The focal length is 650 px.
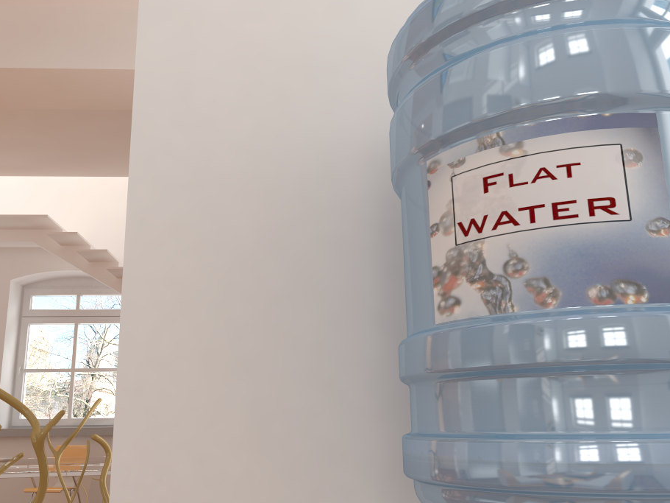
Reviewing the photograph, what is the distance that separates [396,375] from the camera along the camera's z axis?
0.93 meters

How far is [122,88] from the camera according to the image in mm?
3897

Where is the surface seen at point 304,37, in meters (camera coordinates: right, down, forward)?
(-0.05, -0.34, 1.05)

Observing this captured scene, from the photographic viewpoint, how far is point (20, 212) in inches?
293

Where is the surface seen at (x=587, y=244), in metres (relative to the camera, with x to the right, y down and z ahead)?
(0.21, -0.01, 0.55)

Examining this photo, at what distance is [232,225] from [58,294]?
24.0ft

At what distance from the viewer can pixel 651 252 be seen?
0.54 meters

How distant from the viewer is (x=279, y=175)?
99 centimetres

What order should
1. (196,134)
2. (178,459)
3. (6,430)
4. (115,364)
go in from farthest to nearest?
(115,364) → (6,430) → (196,134) → (178,459)

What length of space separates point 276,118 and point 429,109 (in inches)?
16.1

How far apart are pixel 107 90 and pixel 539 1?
3731 millimetres

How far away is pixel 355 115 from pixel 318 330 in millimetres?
343

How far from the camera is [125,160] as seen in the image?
5.98 m

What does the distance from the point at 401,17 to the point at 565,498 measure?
810 millimetres

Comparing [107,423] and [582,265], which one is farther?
[107,423]

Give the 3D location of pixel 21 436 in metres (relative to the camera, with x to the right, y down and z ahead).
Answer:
(-3.30, 1.94, 6.76)

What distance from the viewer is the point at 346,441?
90 cm

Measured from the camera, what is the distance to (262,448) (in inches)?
35.1

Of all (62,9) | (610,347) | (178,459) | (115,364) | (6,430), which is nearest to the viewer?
(610,347)

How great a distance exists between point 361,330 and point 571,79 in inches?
19.0

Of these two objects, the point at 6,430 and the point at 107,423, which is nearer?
the point at 6,430

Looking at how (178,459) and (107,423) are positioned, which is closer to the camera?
(178,459)

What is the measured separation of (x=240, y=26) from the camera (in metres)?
1.05
